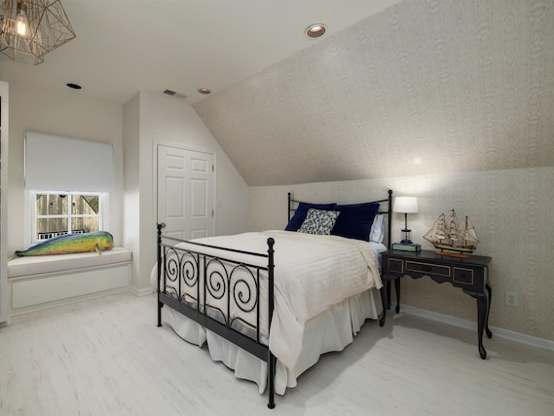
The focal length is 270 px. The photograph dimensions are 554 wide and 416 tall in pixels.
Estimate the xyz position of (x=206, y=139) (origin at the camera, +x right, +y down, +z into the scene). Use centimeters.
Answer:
(-110, -107, 430)

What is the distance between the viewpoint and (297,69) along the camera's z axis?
2.77 metres

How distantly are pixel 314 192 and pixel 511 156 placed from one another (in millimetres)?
2219

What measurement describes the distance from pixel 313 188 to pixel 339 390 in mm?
2702

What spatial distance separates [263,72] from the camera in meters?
3.02

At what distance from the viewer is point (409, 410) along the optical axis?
5.22ft

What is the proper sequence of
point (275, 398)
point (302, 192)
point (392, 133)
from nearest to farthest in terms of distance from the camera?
point (275, 398), point (392, 133), point (302, 192)

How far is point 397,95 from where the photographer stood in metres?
2.49

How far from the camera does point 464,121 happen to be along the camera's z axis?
2.38 metres

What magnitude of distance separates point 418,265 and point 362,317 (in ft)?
2.36

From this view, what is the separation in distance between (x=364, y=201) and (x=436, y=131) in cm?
117

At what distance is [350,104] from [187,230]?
2.82 metres

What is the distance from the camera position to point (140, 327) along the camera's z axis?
2631 millimetres

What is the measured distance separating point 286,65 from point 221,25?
77 cm

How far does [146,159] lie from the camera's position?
361 cm

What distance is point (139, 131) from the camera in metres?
3.55

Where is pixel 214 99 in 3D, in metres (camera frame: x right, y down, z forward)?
(-0.85, -1.48, 3.74)

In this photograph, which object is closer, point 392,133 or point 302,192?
point 392,133

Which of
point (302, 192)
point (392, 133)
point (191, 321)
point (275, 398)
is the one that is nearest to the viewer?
point (275, 398)

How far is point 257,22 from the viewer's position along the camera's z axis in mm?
2225

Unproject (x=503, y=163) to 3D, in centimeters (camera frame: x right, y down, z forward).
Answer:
(207, -41, 248)

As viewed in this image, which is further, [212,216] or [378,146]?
[212,216]

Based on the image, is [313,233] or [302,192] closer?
[313,233]
